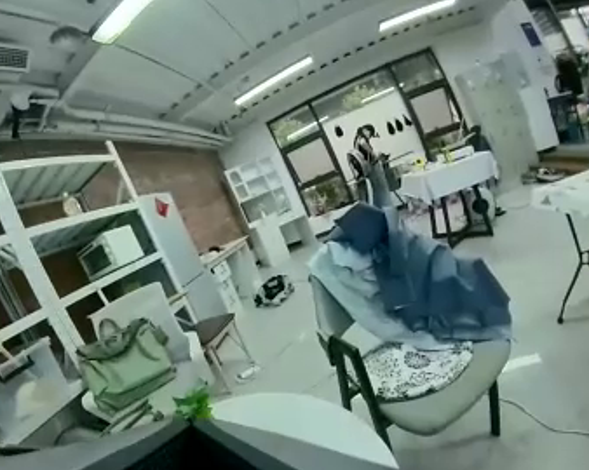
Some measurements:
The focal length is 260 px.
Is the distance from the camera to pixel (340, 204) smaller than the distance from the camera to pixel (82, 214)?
No
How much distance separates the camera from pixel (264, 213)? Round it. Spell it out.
Four hundred eighty-four centimetres
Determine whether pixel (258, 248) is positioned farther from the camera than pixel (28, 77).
Yes
